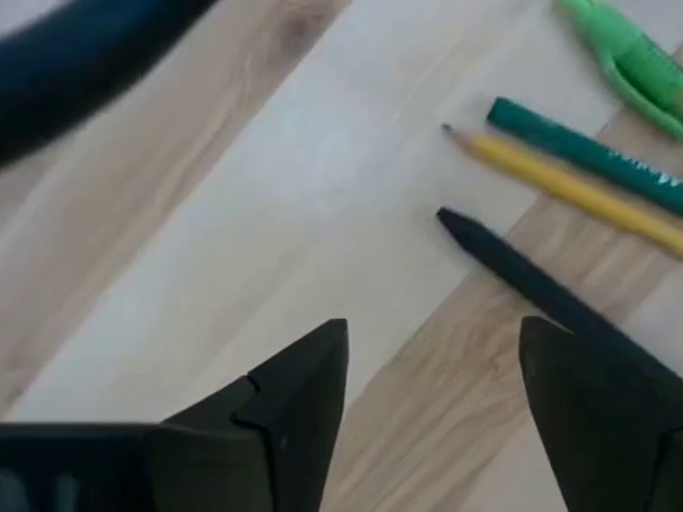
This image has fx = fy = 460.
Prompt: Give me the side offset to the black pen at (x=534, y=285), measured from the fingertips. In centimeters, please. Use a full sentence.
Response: In the left-right direction, the black pen at (x=534, y=285) is displaced from the claw by 3.4 cm right.

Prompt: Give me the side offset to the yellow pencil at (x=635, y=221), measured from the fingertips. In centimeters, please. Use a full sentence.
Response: In the left-right direction, the yellow pencil at (x=635, y=221) is displaced from the claw by 6.4 cm right.

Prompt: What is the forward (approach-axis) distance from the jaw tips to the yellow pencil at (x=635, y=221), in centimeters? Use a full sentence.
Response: The fingertips would draw level with the yellow pencil at (x=635, y=221) after a forward move of 4.1 cm.

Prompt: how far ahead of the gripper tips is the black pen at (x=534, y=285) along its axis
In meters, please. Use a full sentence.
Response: Counting only the direction the gripper points, the black pen at (x=534, y=285) is ahead of the jaw tips by 0.038 m.

